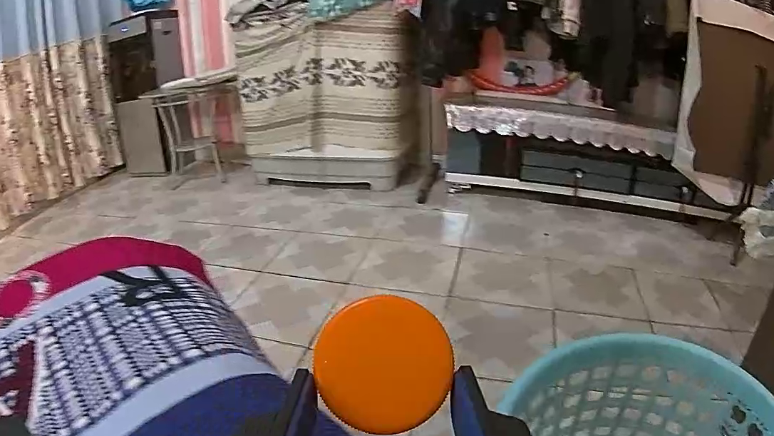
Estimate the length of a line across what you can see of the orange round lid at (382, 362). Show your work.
Real size ≈ 3.7 cm
Edges: (357, 300), (410, 430)
Apparent size = sqrt((410 - 357)^2 + (430 - 300)^2) = 140 px
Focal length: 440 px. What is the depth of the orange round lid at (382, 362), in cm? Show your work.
Depth = focal length * real size / apparent size = 440 * 3.7 / 140 = 11.6 cm
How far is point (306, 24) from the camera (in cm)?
161.6
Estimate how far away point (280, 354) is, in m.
1.051
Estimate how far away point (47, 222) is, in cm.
191.7
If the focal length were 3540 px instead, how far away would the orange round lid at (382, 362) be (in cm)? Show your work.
Depth = focal length * real size / apparent size = 3540 * 3.7 / 140 = 93.6 cm
